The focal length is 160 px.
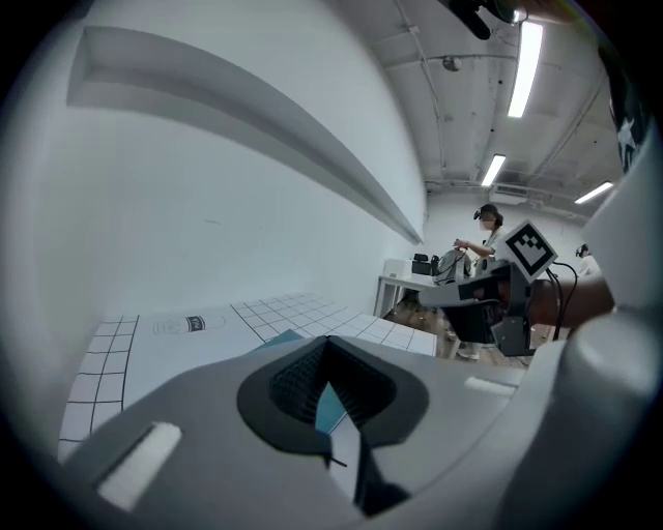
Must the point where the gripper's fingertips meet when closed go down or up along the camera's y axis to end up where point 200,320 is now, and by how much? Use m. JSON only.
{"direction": "down", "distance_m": 0.110}

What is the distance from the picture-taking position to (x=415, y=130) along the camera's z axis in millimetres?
1906

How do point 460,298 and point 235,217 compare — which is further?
point 235,217

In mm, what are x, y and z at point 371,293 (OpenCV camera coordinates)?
(443, 321, 1575)

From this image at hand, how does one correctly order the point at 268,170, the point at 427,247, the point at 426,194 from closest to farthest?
the point at 268,170
the point at 426,194
the point at 427,247

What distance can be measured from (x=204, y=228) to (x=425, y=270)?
3.773m

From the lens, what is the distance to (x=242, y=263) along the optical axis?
1.702ft

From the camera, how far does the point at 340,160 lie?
755mm

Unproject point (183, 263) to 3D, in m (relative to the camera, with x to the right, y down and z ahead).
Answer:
(-0.427, 0.002, 0.364)

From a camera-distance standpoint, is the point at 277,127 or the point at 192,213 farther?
the point at 277,127

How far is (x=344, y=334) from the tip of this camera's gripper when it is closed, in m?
0.346

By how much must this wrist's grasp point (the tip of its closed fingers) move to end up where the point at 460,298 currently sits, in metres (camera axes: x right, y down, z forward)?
(0.156, -0.009, 0.048)

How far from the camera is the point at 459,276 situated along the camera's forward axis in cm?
120.9

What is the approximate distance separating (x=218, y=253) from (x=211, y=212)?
130mm

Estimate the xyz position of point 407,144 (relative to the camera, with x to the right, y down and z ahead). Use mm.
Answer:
(1045, -1572, 1646)

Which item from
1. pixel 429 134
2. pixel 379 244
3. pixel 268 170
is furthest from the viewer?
pixel 429 134

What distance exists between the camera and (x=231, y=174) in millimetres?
426

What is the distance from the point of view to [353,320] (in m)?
0.524

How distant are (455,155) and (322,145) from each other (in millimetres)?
3495

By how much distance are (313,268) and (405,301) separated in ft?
9.927

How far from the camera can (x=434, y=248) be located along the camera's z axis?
3991 millimetres

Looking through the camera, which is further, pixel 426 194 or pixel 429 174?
pixel 426 194

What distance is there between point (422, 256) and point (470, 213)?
2102 millimetres

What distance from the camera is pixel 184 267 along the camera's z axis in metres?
0.367

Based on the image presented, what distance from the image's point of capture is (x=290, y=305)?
1.903 ft

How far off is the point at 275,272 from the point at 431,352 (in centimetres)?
61.4

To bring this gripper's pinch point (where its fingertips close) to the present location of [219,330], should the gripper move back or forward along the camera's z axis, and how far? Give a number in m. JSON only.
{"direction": "forward", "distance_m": 0.223}
